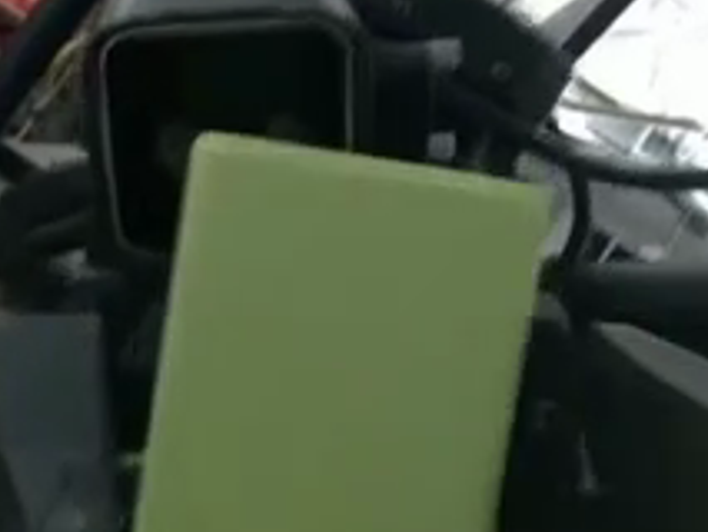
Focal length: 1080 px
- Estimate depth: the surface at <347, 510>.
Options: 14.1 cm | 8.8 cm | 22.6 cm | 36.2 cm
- 8.8 cm
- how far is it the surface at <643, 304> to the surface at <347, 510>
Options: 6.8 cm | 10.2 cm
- 10.2 cm
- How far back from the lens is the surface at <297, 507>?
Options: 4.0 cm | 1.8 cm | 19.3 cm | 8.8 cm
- 8.8 cm
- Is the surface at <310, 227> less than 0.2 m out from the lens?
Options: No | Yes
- Yes
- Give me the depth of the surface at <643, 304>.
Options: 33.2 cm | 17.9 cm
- 17.9 cm
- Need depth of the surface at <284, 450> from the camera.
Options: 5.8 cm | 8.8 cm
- 8.8 cm
